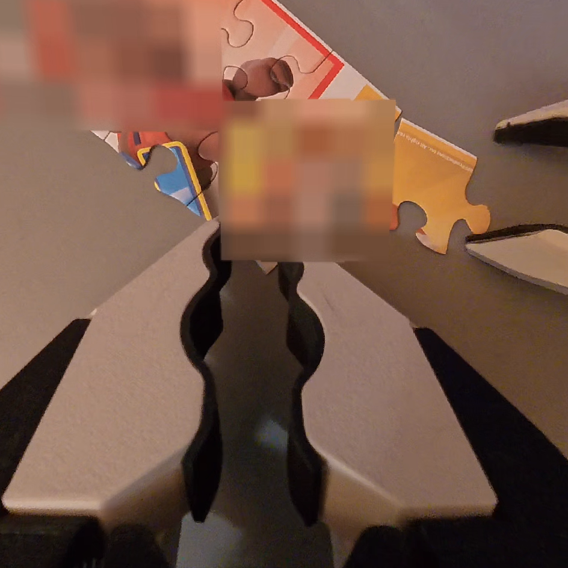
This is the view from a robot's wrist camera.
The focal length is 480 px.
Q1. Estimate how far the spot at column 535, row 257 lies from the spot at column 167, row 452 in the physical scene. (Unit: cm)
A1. 12.8

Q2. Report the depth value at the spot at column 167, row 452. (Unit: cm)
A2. 7.0

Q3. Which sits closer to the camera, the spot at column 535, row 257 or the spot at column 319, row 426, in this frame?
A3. spot at column 319, row 426

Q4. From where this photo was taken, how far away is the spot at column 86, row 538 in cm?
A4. 6.0

